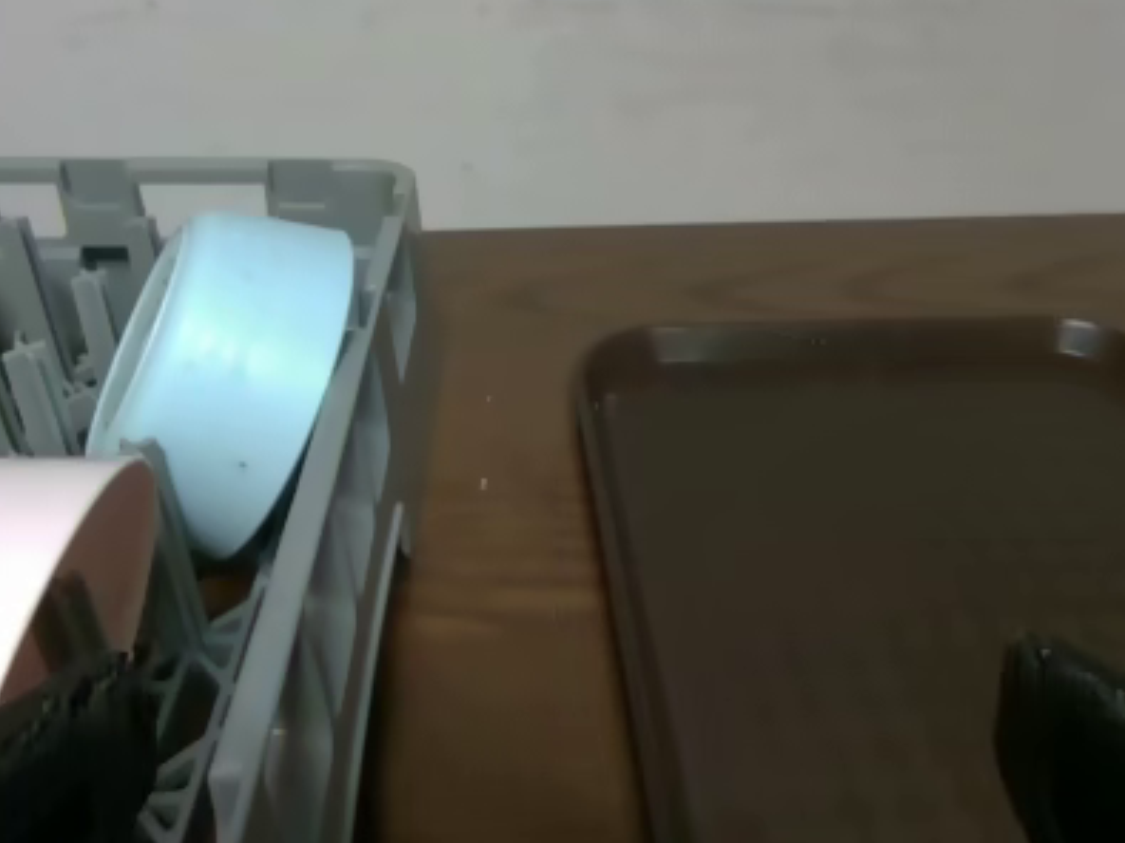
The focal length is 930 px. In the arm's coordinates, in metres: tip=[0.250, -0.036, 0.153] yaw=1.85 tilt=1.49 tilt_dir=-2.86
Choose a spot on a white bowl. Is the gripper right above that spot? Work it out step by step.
White bowl: at (232, 337)
Spot straight below the gripper: below the image
Gap right in the image ≈ -0.091 m
Gap up in the image ≈ 0.169 m
Image right, in the arm's axes = (cos(yaw), sin(yaw)) = (cos(1.85), sin(1.85)) = (-0.276, 0.961)
Image up, in the arm's axes = (-sin(yaw), cos(yaw)) = (-0.961, -0.276)
Move = gap right × image right + gap up × image up = -0.091 × (-0.276, 0.961) + 0.169 × (-0.961, -0.276) = (-0.137, -0.134) m
Goal = tip + move = (0.250, -0.036) + (-0.137, -0.134) = (0.113, -0.170) m
Distance to move = √((-0.137)² + (-0.134)²) = 0.192 m
Lined up (within 0.02 m)? 0.192 ≥ 0.02, so no
